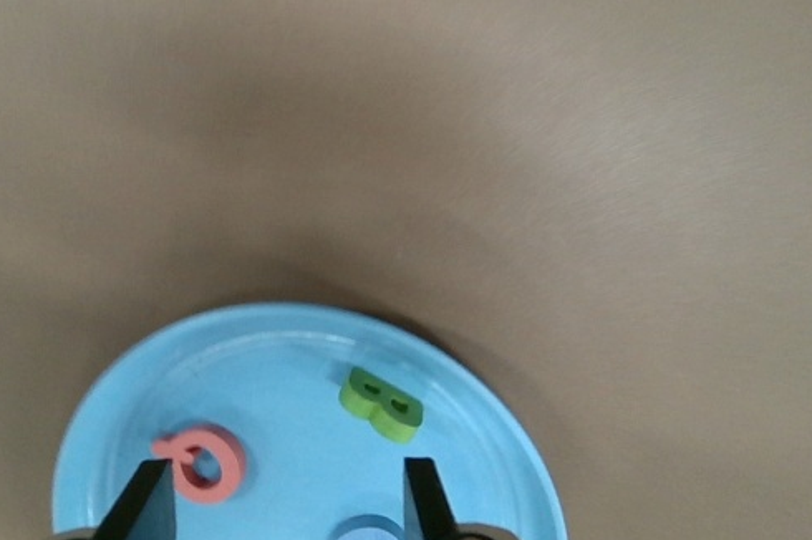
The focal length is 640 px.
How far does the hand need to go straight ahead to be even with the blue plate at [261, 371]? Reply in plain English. 8.3 cm in the pointing direction.
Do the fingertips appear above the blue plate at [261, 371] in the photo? No.
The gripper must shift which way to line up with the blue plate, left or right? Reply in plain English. Confirmed: left.
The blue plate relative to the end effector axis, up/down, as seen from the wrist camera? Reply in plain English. Approximately 0.5 cm up.
